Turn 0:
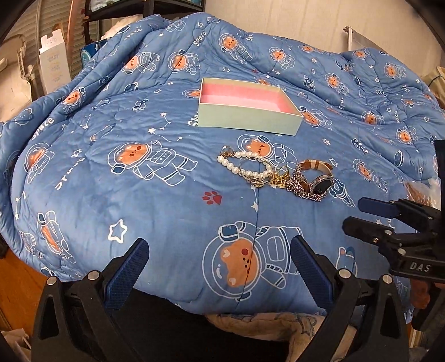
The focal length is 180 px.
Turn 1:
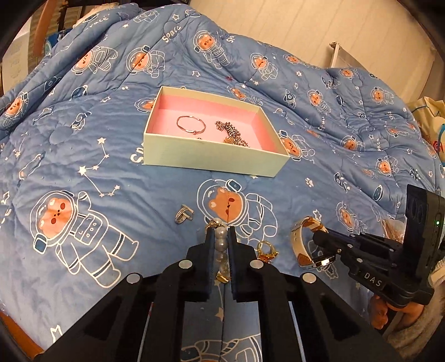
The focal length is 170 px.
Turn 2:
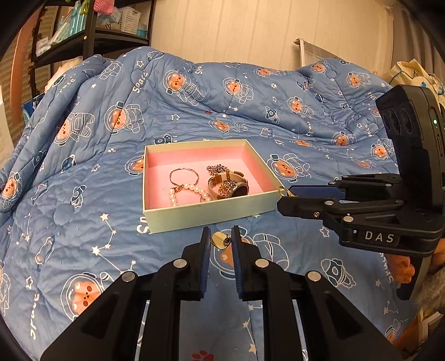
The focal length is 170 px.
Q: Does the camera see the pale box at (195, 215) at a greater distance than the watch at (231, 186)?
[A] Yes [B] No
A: B
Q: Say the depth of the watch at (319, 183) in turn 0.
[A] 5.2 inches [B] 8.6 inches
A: B
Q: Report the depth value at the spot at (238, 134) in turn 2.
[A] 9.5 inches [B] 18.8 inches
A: B
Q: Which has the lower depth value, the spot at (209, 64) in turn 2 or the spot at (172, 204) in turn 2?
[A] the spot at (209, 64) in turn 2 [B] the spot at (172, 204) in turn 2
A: B
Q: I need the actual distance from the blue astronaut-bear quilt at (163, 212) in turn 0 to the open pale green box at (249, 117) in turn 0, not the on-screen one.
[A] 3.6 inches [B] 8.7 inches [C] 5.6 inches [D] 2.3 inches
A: B
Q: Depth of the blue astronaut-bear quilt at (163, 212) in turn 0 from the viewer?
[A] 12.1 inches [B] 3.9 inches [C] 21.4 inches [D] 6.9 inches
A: D
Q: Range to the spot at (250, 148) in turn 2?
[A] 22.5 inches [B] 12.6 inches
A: B
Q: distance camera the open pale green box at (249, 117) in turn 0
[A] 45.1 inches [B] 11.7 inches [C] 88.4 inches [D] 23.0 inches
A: B
